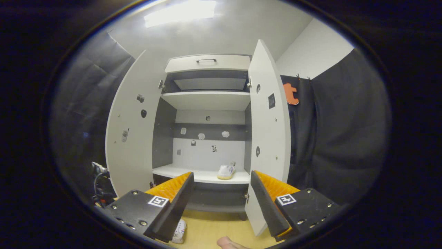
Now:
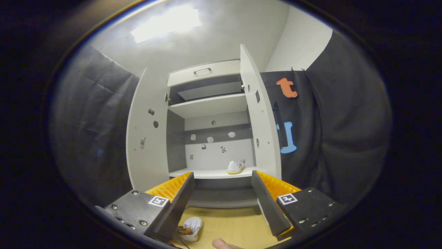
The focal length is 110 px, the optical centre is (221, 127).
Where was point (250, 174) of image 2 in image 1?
[241, 182]
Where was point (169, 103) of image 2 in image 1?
[163, 91]
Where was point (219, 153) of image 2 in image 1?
[209, 152]
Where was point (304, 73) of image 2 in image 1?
[309, 82]
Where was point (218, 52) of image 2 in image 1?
[225, 46]
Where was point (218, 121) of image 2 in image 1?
[212, 118]
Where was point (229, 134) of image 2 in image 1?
[223, 133]
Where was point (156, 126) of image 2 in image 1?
[143, 116]
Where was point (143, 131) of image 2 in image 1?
[127, 121]
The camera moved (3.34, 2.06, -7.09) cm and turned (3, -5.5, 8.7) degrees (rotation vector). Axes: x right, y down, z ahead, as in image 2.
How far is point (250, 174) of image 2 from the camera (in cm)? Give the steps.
Match in image 1: (241, 182)
Lens distortion: too large to triangulate
Depth by eye ~ 46.7 cm
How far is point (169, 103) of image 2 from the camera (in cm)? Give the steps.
Match in image 1: (163, 91)
Lens distortion: too large to triangulate
Depth by eye ~ 69.7 cm
